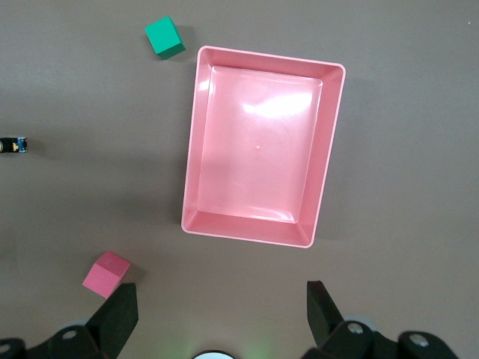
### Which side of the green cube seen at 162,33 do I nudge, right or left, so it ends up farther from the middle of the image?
right

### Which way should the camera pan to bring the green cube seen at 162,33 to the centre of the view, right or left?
left

